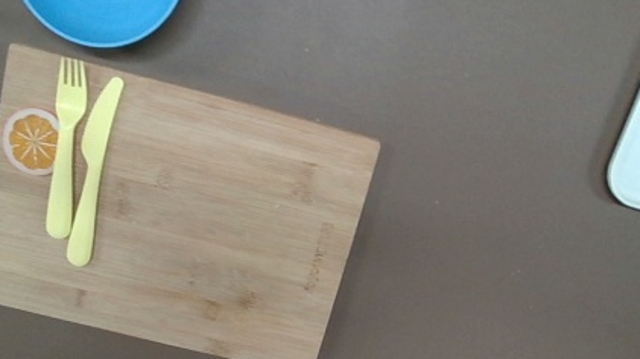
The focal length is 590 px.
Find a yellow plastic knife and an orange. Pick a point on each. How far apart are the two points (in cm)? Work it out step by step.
Yellow plastic knife: at (104, 110), depth ≈ 50.7 cm
Orange: at (31, 133), depth ≈ 50.9 cm
Gap across the image ≈ 6.7 cm
Depth gap = 50.9 − 50.7 = 0.2 cm
Straight-line distance = √(gap across the image² + depth gap²) = √(6.7² + 0.2²) = 6.7 cm
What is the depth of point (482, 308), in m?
0.579
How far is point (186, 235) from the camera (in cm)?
54.0
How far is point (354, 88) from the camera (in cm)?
52.7
